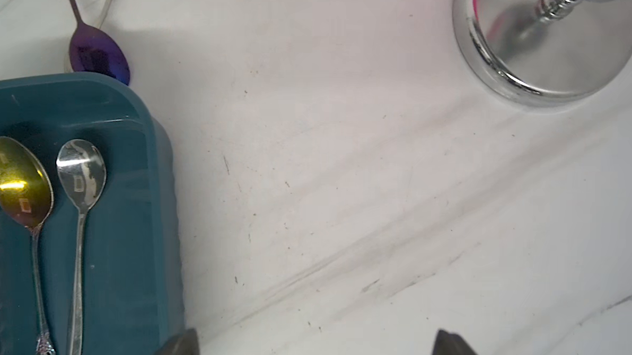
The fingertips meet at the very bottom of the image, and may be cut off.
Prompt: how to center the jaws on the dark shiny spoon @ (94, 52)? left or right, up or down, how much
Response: left by 17.9cm, up by 2.6cm

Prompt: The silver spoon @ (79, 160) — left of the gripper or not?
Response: yep

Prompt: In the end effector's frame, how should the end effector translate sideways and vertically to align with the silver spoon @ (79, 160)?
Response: left by 18.0cm, down by 3.9cm

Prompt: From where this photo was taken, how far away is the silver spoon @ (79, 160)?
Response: 27.1cm

